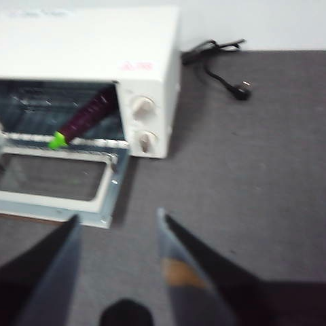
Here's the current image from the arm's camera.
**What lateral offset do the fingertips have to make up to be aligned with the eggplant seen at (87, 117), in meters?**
Probably 0.059 m to the left.

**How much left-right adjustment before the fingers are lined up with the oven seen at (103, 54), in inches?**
Something like 1.1 in to the left.

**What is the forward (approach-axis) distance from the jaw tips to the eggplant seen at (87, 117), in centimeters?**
I'd say 40.3 cm.

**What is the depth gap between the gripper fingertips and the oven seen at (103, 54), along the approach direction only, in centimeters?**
Estimated 38.3 cm.

